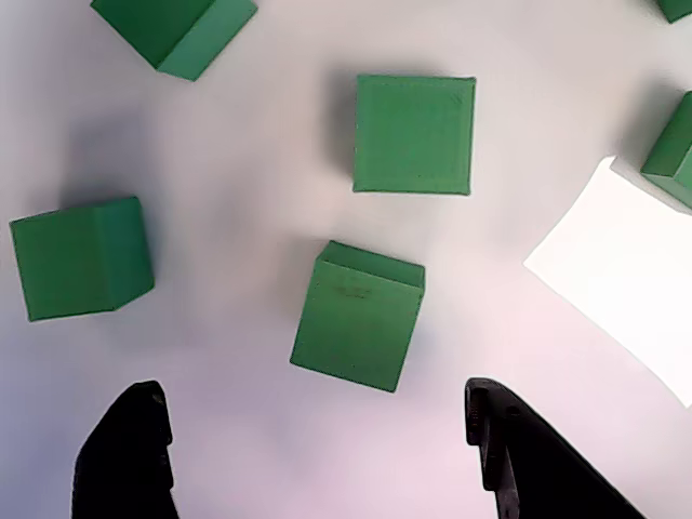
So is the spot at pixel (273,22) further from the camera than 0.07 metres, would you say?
yes
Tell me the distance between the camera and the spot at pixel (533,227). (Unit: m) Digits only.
0.126
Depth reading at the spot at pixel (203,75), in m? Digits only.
0.124
